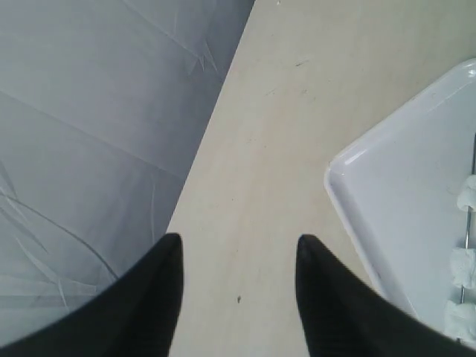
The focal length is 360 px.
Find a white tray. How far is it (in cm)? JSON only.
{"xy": [394, 182], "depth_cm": 35.5}
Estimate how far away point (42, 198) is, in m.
0.59
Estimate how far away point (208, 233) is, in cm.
51.4
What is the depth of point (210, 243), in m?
0.50
